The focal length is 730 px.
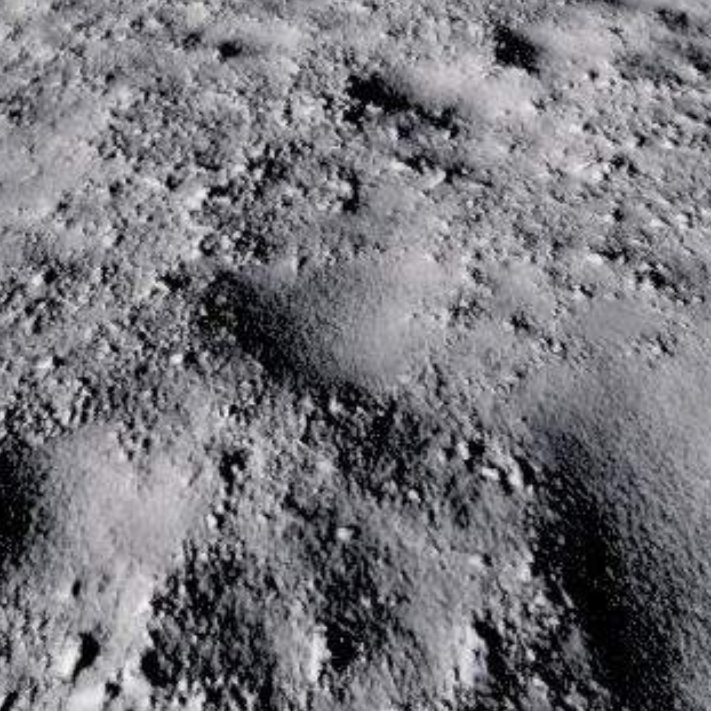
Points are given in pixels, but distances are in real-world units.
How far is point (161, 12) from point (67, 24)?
0.69 metres

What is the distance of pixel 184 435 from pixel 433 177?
1.97 metres

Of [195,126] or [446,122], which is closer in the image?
[446,122]

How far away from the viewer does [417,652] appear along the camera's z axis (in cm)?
202

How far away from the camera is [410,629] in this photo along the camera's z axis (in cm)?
207

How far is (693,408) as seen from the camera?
2.48m

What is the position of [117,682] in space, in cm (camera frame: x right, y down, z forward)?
(-61, 88, 213)

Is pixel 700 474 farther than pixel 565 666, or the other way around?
pixel 700 474

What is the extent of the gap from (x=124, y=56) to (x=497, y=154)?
3.05 m

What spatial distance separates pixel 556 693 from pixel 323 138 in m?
3.40

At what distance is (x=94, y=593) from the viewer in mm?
2354

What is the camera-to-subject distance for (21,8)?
20.8ft

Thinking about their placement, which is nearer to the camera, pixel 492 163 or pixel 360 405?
pixel 360 405

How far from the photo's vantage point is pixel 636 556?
2097 mm

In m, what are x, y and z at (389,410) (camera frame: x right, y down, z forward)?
(0.15, 0.20, 2.71)

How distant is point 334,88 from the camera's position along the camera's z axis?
4837 mm

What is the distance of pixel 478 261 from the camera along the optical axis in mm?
3305

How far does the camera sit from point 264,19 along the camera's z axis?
19.0 feet

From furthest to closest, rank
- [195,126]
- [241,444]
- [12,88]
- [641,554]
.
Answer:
[12,88]
[195,126]
[241,444]
[641,554]

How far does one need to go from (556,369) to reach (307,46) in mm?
3603

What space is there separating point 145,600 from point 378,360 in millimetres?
1163

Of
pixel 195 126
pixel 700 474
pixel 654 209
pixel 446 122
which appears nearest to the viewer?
pixel 700 474

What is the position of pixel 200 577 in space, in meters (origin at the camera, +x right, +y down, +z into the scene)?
(-0.44, 0.67, 2.33)
